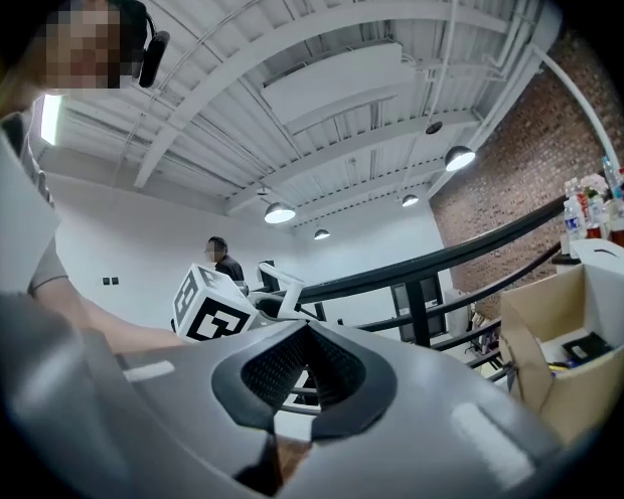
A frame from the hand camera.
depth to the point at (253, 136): 5.8 feet
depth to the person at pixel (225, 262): 4.6 feet
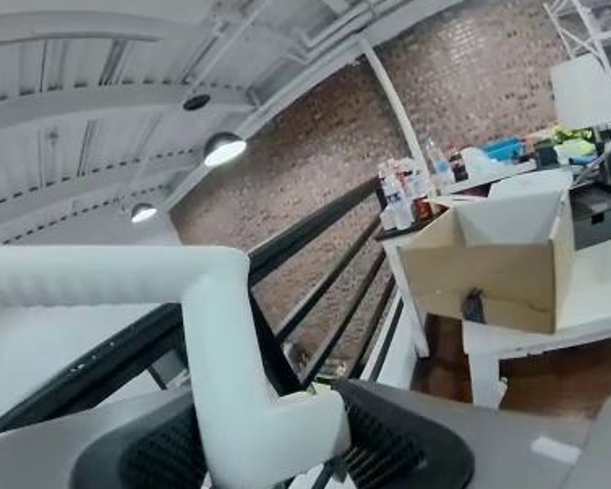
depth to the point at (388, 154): 10.2 feet
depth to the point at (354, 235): 12.0 feet
